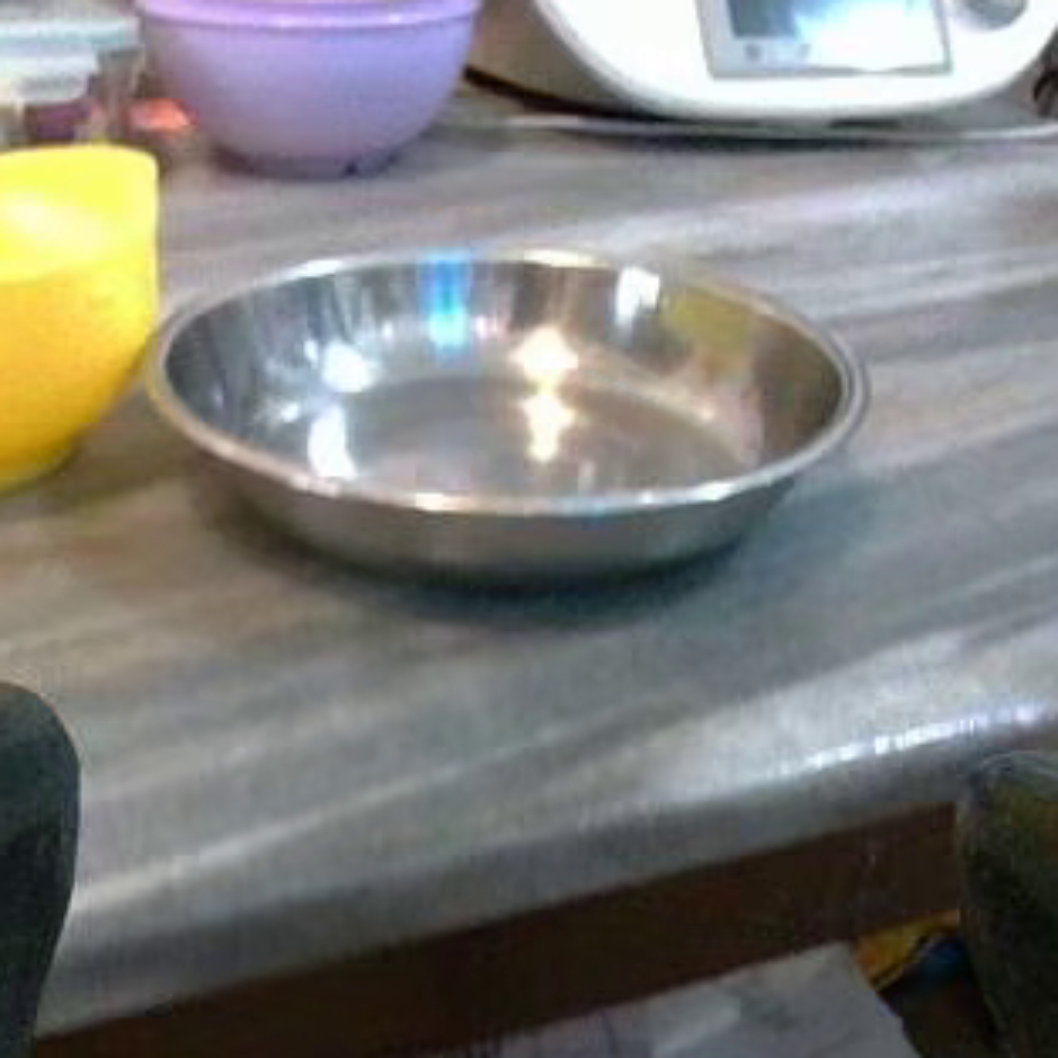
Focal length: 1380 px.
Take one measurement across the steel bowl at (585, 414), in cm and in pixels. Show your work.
True size ≈ 14.7 cm
Endpoints: (160, 414), (860, 414)
Size in pixels = 860 - 160 = 700 px
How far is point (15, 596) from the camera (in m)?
0.280
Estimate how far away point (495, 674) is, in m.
0.261
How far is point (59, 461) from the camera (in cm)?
32.2
